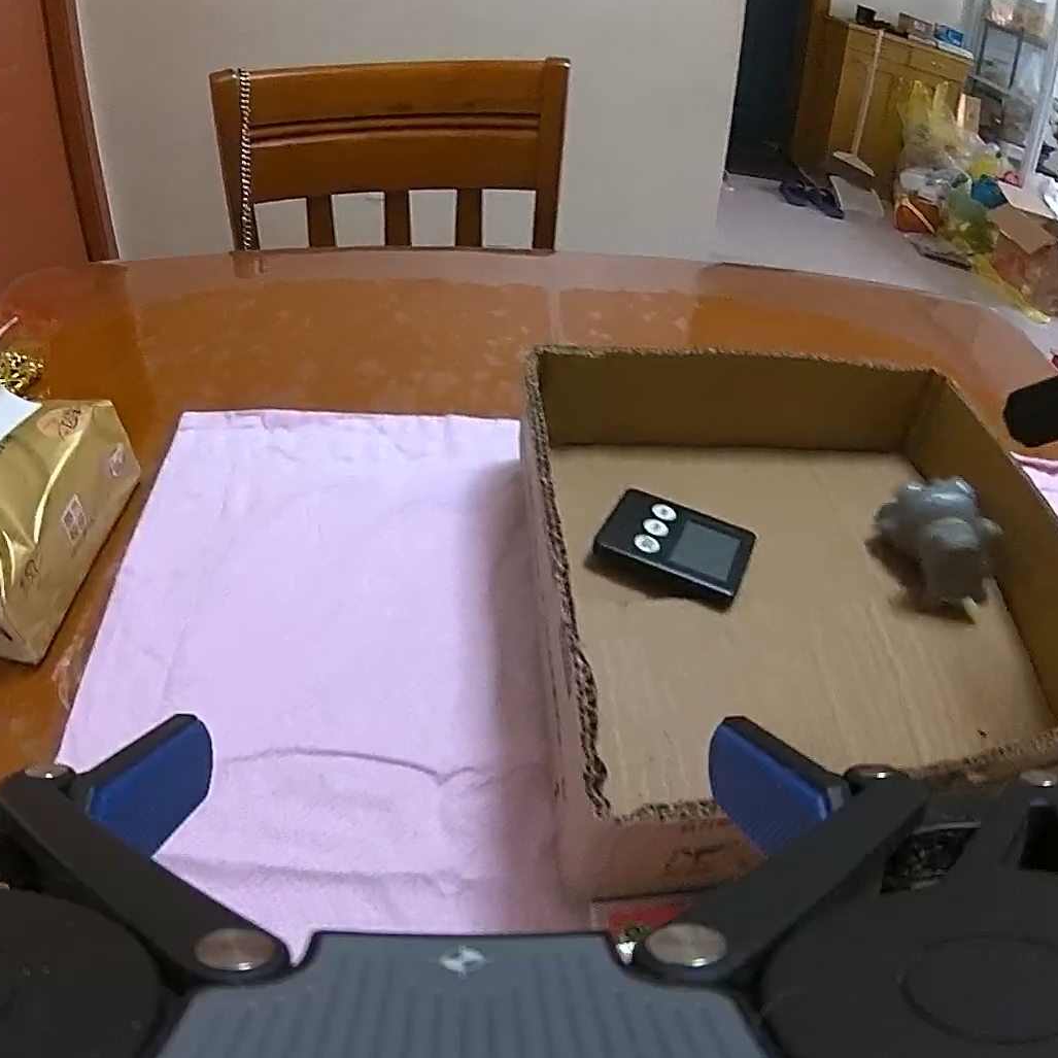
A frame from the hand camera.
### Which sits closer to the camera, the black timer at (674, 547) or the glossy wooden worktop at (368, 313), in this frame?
the black timer

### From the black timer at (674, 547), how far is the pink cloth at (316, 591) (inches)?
6.4in

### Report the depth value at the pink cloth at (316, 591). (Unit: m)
0.344m

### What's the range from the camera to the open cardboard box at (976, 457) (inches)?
13.5in

